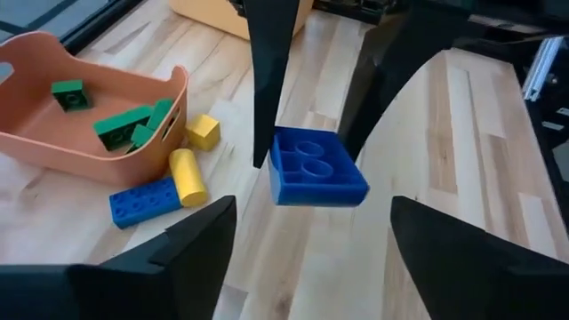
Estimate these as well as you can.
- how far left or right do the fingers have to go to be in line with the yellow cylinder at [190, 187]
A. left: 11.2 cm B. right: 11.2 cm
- A
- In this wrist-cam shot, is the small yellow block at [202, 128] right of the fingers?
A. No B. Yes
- A
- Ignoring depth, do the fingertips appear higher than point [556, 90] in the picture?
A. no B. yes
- A
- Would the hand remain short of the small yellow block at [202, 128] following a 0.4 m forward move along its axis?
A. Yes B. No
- B
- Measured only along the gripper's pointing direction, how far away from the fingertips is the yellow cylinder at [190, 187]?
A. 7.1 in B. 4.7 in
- A
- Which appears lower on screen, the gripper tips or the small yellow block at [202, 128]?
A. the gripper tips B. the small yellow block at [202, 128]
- A
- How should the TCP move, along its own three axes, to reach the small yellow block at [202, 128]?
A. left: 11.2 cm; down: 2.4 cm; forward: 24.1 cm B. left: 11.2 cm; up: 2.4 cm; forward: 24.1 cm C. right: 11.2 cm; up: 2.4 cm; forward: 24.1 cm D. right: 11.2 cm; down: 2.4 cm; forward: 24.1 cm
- A
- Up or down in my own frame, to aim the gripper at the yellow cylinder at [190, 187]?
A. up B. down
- B
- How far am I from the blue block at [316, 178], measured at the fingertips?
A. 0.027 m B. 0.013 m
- B
